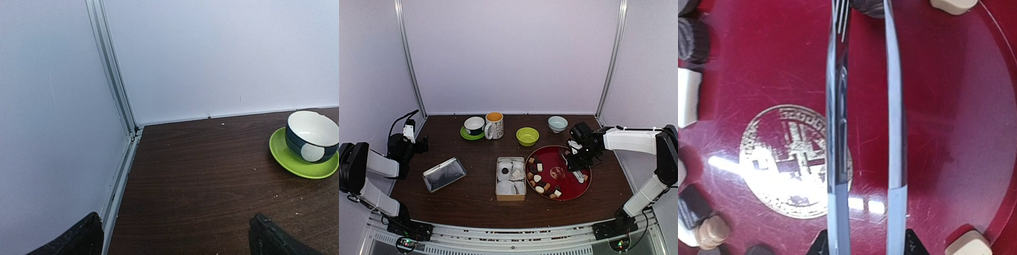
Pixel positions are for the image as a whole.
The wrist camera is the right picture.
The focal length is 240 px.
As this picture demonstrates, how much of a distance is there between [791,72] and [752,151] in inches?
2.09

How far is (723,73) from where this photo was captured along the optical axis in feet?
0.427

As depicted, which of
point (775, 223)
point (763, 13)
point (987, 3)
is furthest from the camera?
point (775, 223)

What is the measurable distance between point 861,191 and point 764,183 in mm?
60

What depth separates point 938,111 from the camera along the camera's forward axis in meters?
0.117

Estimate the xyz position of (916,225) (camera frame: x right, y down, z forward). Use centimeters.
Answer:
(4.0, 5.9, 13.1)

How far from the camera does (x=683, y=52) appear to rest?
0.117m

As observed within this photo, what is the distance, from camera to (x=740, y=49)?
126 mm

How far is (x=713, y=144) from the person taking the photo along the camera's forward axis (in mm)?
141

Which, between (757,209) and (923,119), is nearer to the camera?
(923,119)

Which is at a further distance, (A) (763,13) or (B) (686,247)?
(B) (686,247)

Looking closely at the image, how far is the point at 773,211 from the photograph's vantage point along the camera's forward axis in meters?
0.143

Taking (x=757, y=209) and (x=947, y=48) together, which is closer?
(x=947, y=48)

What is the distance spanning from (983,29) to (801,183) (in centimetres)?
13.3

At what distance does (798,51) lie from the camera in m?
0.121

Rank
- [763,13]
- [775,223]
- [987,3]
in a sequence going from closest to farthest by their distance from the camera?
1. [987,3]
2. [763,13]
3. [775,223]

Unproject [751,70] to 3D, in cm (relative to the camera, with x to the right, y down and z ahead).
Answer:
(-5.6, -3.2, 12.7)

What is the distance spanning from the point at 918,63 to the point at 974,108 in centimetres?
3.9

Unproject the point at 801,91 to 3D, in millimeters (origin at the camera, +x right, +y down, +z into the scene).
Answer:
(-25, -19, 125)

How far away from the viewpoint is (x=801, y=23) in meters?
0.118

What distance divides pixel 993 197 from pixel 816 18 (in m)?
0.145

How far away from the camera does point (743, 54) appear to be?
0.126 meters

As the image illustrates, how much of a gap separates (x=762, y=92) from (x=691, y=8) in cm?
8.0
